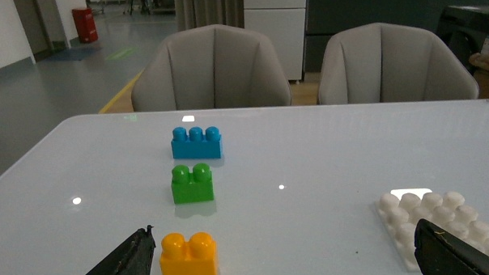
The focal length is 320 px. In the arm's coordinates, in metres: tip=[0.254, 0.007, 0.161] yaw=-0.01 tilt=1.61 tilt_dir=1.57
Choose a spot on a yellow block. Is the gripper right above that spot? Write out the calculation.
Yellow block: pixel (189, 258)
Spot straight below the gripper: below the picture
Error right in the picture ≈ -0.068 m
Error up in the picture ≈ 0.190 m
Picture right, in the arm's axes = (cos(yaw), sin(yaw)) = (cos(-0.01), sin(-0.01)) = (1.000, -0.010)
Picture up, in the arm's axes = (-sin(yaw), cos(yaw)) = (0.010, 1.000)
Move = error right × picture right + error up × picture up = -0.068 × (1.000, -0.010) + 0.190 × (0.010, 1.000) = (-0.066, 0.191) m
Goal = tip + move = (0.254, 0.007) + (-0.066, 0.191) = (0.188, 0.198) m
Distance to move = √((-0.066)² + 0.191²) = 0.202 m
Lined up (within 0.02 m)? 0.202 ≥ 0.02, so no
